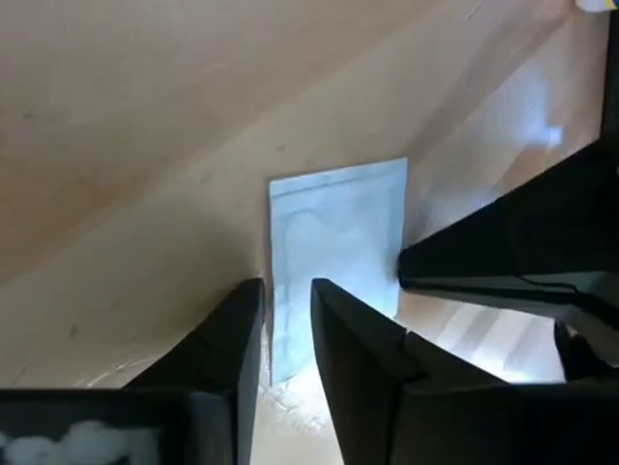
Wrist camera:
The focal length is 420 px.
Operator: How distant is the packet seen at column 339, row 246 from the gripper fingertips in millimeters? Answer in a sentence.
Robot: From the end effector fingertips to the packet seen at column 339, row 246 it is 27 millimetres.
